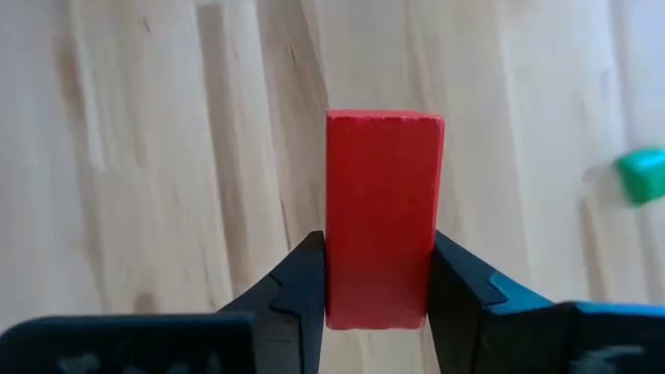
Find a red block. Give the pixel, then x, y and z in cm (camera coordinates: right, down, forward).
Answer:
(382, 208), at (1.1, 0.5, 8.6)

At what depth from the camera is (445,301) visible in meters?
0.079

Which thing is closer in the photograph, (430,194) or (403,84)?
(430,194)

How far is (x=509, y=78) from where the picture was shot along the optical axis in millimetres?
253

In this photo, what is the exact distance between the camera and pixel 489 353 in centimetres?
6.1

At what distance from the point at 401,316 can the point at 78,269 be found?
0.255 meters

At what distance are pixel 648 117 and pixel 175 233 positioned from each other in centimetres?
36.8

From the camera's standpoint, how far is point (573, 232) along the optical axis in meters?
0.255

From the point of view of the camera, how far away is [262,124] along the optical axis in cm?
24.7

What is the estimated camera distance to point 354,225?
8.7 cm

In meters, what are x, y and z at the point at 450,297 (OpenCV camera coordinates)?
(0.025, 0.025, 0.076)

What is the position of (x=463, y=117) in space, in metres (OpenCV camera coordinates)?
(0.093, -0.052, 0.252)

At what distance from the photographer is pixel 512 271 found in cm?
25.4

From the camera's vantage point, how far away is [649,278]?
258 millimetres

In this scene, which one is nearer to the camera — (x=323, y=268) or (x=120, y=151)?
(x=323, y=268)

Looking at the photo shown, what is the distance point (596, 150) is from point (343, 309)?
0.262 m

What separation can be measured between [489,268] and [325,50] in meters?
0.213
